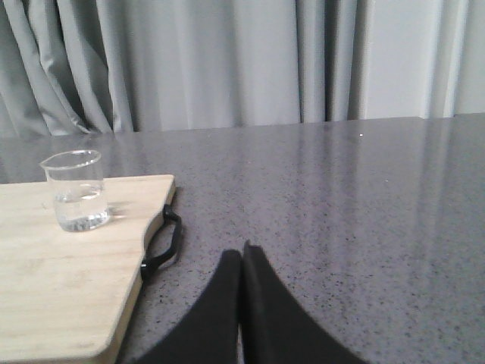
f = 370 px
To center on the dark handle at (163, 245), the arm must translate left.
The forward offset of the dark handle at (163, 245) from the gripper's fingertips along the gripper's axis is 19 centimetres.
